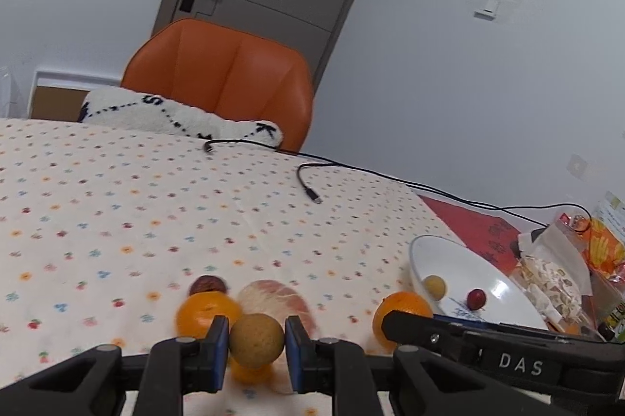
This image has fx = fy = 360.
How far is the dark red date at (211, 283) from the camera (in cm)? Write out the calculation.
Actual size ≈ 2.3 cm
Edge pixels: (190, 285), (225, 283)
Size in the image = sqrt((225 - 190)^2 + (285 - 283)^2) = 35 px
Distance = focal length * actual size / size in the image = 360 * 2.3 / 35 = 23.7 cm
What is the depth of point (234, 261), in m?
0.291
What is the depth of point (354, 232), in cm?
40.6
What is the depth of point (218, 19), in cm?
140.1
